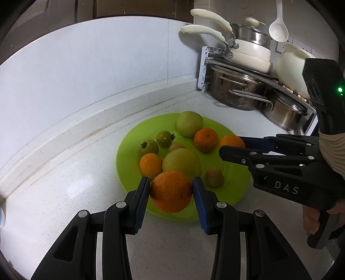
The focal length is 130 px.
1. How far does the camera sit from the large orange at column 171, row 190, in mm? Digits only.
105
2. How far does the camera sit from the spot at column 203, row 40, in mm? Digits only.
337
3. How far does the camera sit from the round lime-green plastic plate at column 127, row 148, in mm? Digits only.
211
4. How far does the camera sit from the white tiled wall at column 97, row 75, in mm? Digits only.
211
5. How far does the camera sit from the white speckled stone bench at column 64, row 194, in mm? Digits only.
157
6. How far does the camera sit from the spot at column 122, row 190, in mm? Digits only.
176
